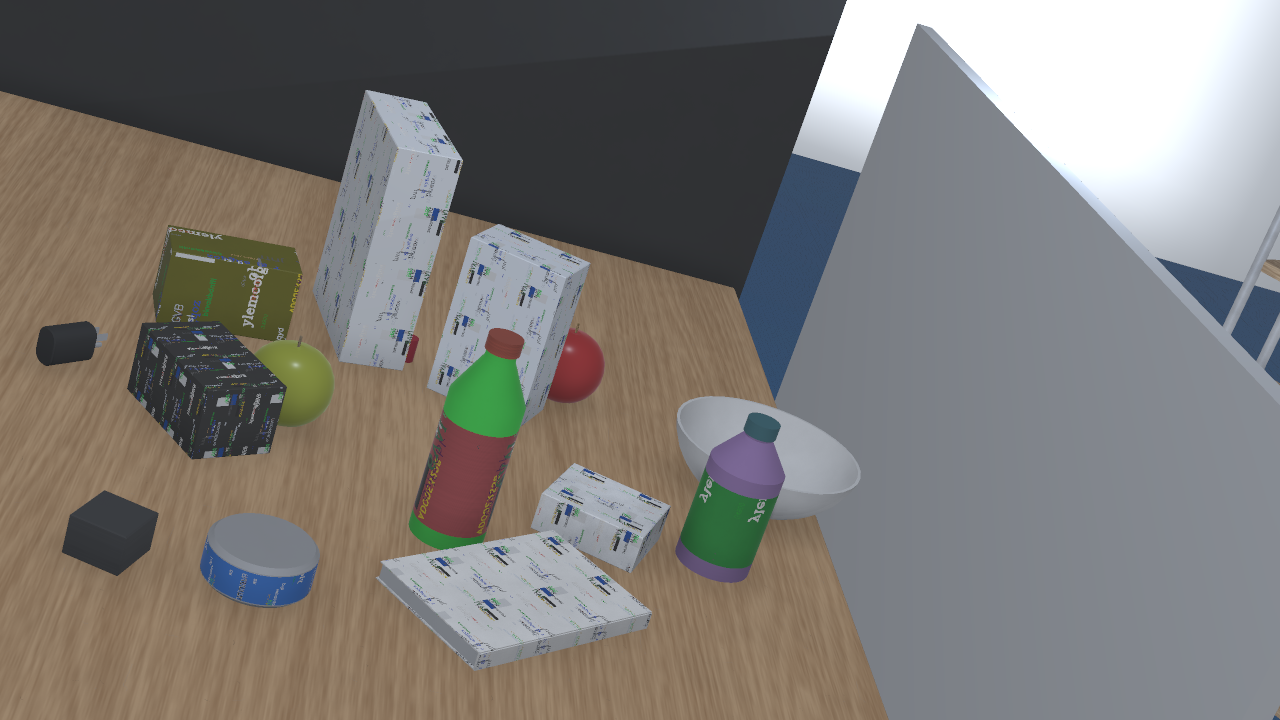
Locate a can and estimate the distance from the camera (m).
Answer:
(259,560), 1.338 m

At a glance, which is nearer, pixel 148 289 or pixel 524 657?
pixel 524 657

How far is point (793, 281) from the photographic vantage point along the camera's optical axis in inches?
197.31

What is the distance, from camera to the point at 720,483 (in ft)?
5.18

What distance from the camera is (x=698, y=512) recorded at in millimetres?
1601

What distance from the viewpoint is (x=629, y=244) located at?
231.6cm

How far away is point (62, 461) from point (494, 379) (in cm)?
35.0

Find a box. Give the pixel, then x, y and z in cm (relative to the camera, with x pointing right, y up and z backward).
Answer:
(227, 283), at (-39.3, 7.3, -173.1)

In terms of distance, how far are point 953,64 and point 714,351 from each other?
0.43 meters

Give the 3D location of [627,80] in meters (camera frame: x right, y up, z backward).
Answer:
(-0.015, 0.343, -2.228)

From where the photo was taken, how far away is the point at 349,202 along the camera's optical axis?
1.82 metres

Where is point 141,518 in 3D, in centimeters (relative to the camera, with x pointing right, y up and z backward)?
(-36.8, -11.7, -134.2)

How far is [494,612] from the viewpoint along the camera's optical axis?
141.2 cm

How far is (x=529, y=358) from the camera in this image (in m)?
1.74

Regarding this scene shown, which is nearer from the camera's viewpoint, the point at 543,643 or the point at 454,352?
the point at 543,643

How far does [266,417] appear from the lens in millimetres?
1542

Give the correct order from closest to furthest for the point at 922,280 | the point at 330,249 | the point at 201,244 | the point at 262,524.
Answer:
1. the point at 262,524
2. the point at 201,244
3. the point at 330,249
4. the point at 922,280

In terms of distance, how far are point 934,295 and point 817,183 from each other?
414.1cm

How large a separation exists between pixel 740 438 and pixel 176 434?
1.580ft
